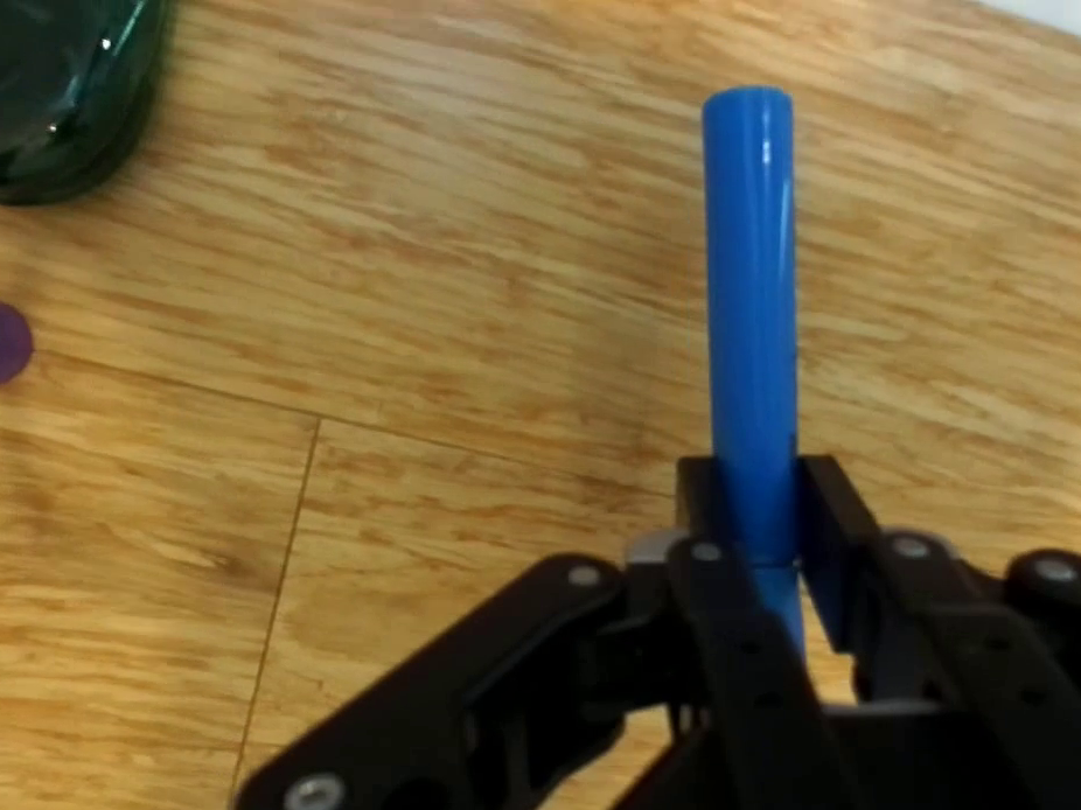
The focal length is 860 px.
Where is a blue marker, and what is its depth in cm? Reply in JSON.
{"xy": [751, 305], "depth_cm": 15.8}
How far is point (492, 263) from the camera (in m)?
0.201
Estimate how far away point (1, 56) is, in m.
0.165
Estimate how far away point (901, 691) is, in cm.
11.5
